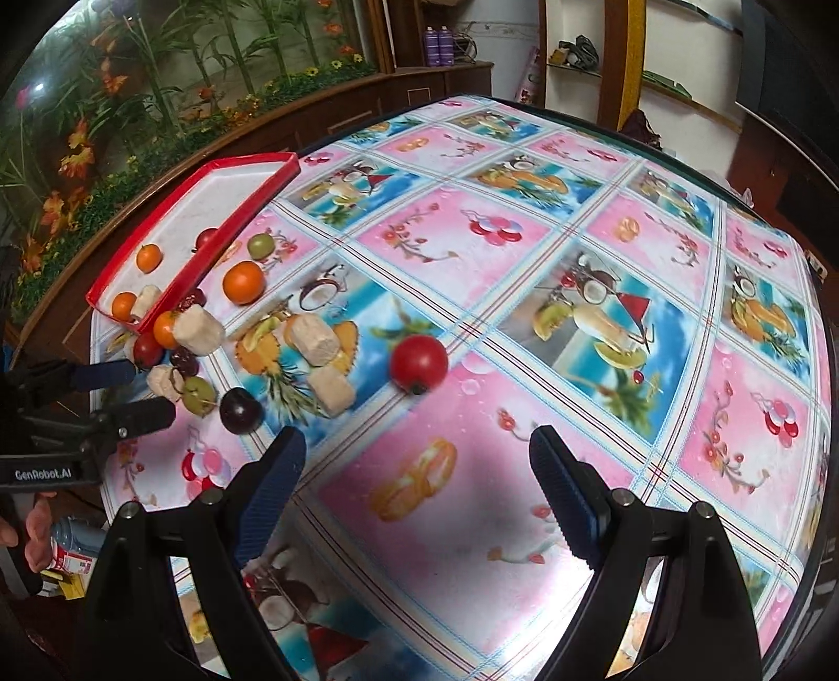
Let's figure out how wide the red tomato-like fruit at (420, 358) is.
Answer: 30 millimeters
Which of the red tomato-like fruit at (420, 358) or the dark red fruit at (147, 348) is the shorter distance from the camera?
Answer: The red tomato-like fruit
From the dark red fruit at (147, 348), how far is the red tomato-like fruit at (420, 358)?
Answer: 226 millimeters
